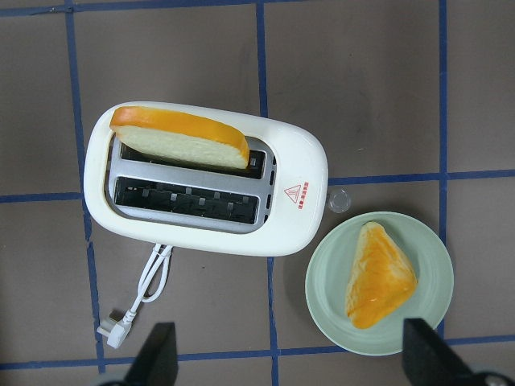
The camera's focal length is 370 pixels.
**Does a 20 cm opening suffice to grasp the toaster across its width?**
yep

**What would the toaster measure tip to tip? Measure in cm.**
21.7 cm

